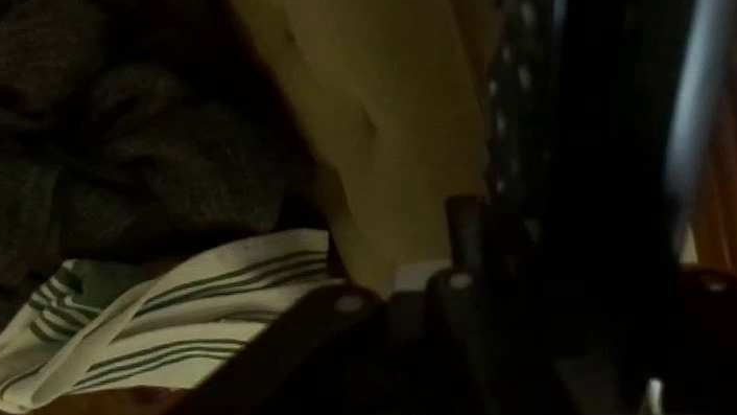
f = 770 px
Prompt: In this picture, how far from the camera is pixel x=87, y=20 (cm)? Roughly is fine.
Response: 65

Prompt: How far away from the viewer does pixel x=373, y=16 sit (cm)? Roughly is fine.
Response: 54

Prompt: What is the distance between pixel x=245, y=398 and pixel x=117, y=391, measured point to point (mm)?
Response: 808

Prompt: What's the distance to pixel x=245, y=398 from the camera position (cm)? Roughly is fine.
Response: 10

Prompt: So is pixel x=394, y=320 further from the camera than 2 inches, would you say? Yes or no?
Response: Yes.

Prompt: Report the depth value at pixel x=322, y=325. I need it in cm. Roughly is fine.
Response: 12

